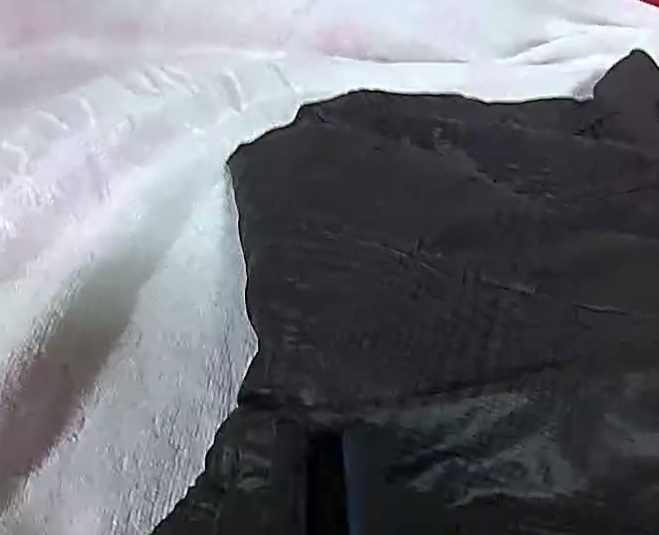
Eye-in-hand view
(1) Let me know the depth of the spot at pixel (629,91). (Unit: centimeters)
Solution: 29.7
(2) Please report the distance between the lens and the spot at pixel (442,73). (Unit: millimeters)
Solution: 361
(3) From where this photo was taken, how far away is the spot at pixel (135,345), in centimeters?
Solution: 19.6
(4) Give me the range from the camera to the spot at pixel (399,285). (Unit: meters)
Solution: 0.165
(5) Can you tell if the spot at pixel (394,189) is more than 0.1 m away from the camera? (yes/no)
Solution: Yes.
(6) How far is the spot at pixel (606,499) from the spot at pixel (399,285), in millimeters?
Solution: 79
